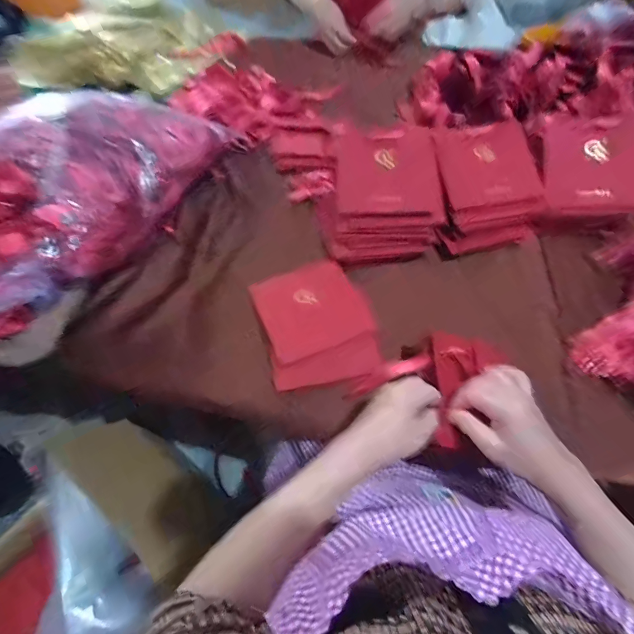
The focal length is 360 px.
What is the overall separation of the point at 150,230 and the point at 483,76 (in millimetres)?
644

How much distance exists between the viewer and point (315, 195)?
61.6 cm

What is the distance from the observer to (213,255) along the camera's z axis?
60.1 cm

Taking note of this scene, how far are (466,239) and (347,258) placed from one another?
0.585ft

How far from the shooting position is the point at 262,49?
98.9 cm

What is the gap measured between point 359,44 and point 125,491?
109.4 centimetres

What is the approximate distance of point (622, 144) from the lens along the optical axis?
0.567 metres

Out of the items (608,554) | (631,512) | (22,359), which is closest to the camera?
(608,554)

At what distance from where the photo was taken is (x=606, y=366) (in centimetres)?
46.1

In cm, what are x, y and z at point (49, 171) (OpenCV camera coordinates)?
(-37.1, -20.1, 49.7)

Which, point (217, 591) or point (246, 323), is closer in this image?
point (217, 591)

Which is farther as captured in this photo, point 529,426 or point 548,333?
point 548,333

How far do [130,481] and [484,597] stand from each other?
633 mm

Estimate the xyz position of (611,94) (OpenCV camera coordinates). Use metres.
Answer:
(0.559, -0.423, 0.681)

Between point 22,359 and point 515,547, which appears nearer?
point 515,547

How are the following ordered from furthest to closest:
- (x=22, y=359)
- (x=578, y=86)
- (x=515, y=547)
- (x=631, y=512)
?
(x=578, y=86) > (x=631, y=512) > (x=22, y=359) > (x=515, y=547)

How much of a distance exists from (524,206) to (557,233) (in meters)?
0.098

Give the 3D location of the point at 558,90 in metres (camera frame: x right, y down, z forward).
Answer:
(0.453, -0.425, 0.673)

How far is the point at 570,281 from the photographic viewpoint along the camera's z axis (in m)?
0.543

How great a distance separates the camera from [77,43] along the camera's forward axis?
81.1cm

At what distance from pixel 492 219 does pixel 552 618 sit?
465 millimetres

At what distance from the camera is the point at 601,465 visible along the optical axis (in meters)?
0.448

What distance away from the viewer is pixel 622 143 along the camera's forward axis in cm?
56.7
